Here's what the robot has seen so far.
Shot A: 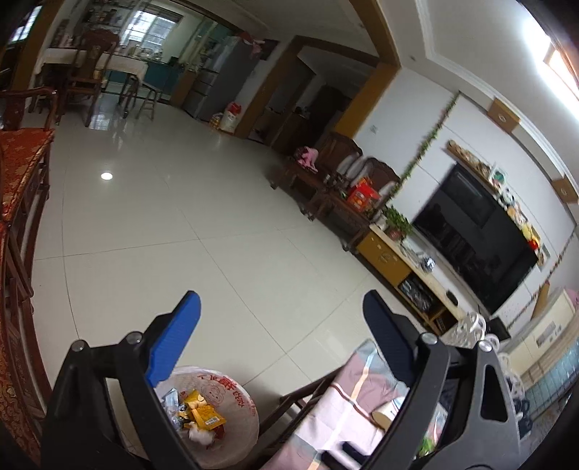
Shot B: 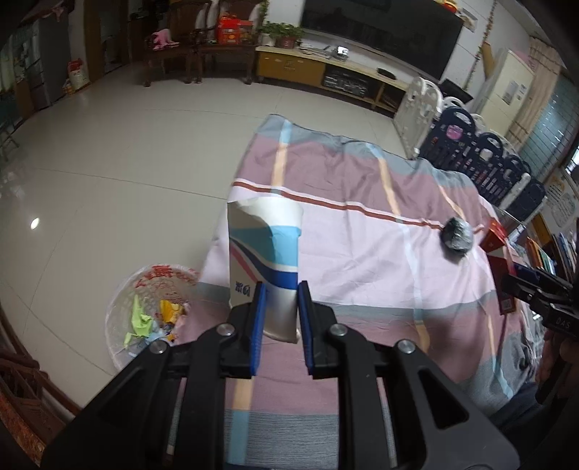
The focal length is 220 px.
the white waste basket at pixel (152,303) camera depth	0.46 m
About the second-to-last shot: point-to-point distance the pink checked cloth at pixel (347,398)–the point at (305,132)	4.87 m
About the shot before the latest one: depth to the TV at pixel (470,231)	1.82 m
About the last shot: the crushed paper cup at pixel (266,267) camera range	0.12 m
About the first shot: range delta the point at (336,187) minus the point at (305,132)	-2.08 m
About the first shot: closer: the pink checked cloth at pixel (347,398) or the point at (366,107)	the pink checked cloth at pixel (347,398)
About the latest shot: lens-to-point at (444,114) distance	1.00 m
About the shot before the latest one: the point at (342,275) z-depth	1.89 m
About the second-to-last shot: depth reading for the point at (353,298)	1.69 m
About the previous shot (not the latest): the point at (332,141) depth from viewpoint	2.71 m
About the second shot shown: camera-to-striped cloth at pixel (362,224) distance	0.31 m
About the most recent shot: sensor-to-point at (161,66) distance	1.84 m
